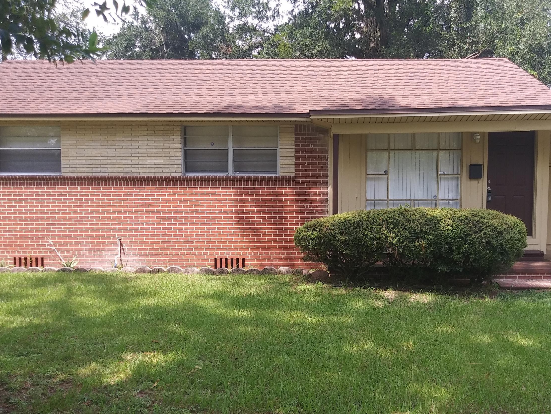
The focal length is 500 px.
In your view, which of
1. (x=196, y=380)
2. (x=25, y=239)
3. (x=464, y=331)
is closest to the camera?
(x=196, y=380)

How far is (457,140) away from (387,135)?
1370 millimetres

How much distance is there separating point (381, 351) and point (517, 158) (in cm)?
642

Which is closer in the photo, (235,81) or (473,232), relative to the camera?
(473,232)

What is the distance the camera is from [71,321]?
6.03 metres

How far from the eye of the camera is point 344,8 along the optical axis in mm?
22813

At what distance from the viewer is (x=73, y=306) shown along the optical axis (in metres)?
6.75

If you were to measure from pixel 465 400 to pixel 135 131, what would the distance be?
27.4ft

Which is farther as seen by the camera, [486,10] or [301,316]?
[486,10]

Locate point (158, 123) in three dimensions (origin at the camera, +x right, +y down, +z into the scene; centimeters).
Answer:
(-232, -165, 1021)

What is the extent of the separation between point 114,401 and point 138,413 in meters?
0.30

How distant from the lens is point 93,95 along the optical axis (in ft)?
36.9

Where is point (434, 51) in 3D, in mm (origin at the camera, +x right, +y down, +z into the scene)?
(7790, -7590, 24343)

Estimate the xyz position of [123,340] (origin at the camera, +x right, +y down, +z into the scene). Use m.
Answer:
(-1.56, 1.38, 5.24)

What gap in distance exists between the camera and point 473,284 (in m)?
8.00

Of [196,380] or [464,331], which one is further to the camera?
[464,331]

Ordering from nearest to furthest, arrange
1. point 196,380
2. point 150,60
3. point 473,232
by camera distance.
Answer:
point 196,380 → point 473,232 → point 150,60

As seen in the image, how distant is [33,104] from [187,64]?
426cm

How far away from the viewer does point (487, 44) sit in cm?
2276

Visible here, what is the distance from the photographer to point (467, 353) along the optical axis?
470cm

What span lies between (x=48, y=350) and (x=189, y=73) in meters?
9.11

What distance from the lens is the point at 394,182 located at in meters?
9.79

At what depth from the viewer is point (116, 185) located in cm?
1025
